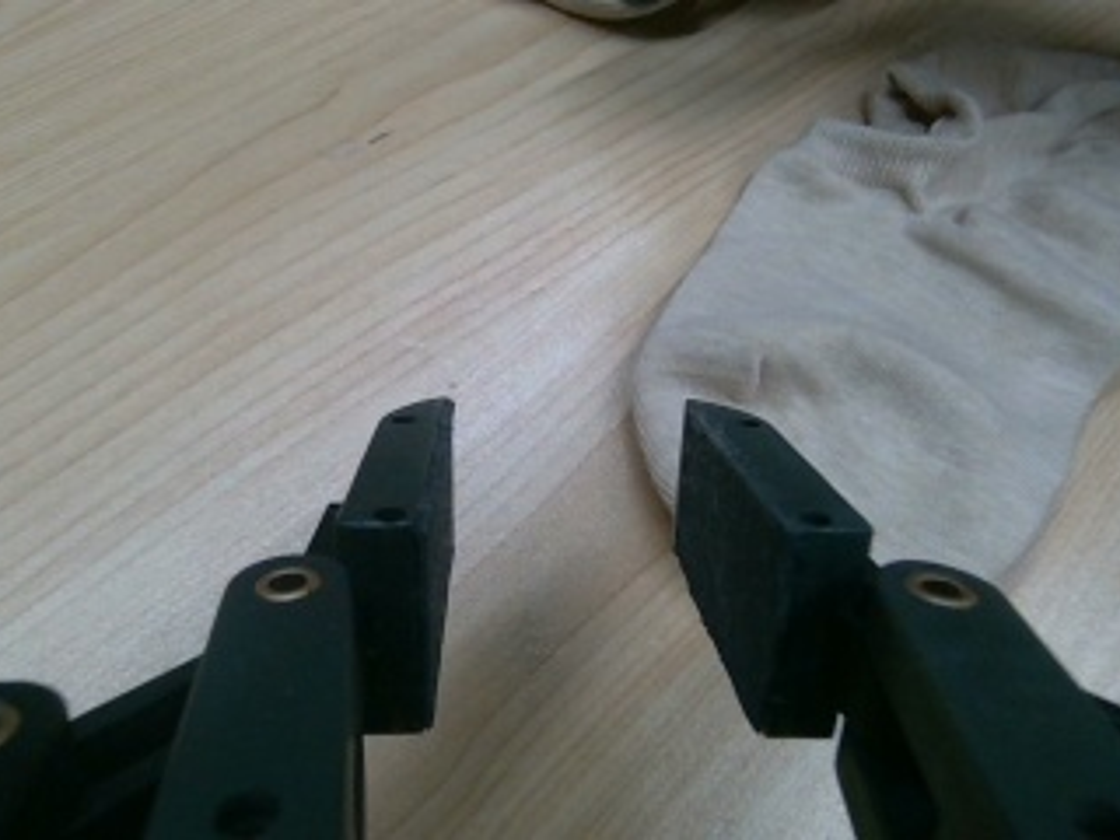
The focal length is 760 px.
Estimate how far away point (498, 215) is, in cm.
17.7
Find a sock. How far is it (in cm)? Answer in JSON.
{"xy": [904, 309], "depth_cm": 16.6}
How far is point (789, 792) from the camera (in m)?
0.118
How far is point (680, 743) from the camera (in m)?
0.122
